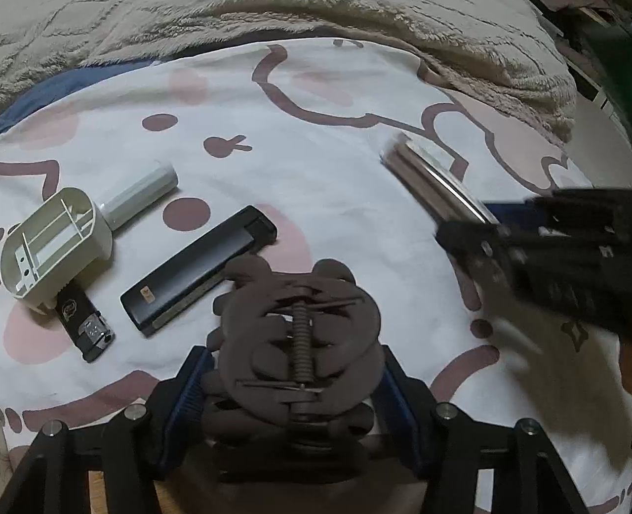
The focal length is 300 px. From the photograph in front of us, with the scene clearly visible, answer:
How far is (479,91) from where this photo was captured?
0.927 feet

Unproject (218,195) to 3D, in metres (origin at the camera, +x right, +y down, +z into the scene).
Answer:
(-0.051, -0.033, 0.154)

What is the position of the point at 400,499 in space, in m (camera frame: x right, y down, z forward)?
(0.037, 0.097, 0.092)

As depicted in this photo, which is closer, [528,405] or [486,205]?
[528,405]

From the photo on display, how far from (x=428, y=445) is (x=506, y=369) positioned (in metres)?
0.10

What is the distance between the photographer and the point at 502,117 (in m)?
0.28

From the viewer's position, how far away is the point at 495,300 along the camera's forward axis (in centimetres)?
14.9

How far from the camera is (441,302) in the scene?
0.14 m

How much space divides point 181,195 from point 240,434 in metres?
0.12

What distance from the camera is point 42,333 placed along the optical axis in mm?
99

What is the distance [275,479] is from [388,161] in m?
0.18

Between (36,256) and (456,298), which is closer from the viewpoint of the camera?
(36,256)

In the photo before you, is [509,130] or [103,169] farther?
[509,130]

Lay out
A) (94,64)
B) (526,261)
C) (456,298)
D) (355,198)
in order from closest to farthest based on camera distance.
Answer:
(526,261) < (456,298) < (355,198) < (94,64)

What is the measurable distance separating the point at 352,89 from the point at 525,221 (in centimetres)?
16.8

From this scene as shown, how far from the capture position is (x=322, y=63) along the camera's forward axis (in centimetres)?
22.0

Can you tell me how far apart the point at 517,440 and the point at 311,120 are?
209 millimetres

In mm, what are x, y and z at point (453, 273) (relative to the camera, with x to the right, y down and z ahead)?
(75, 8, 153)

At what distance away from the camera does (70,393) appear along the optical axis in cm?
9.0

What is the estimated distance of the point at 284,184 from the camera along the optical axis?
16.4 centimetres

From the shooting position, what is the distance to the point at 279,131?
0.18m

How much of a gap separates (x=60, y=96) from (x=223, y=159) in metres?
0.21

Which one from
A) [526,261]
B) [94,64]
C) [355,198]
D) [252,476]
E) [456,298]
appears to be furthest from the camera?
[94,64]
